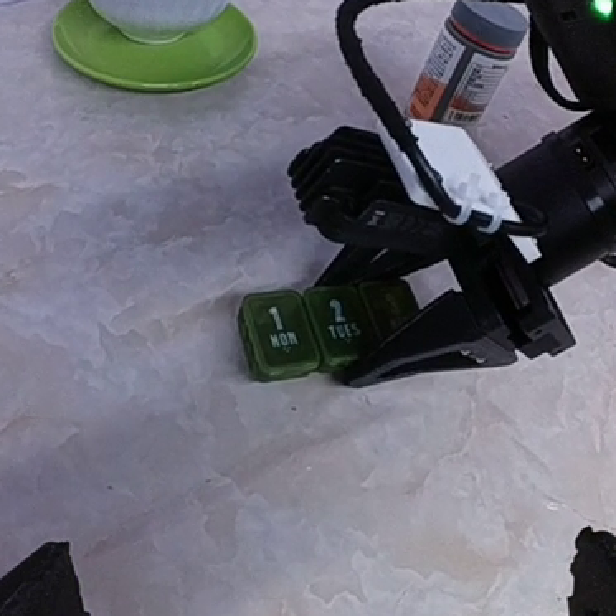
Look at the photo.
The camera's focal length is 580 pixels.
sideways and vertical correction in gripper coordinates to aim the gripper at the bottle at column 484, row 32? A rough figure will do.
10cm to the right and 9cm up
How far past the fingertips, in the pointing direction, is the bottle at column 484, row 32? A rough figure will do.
31cm
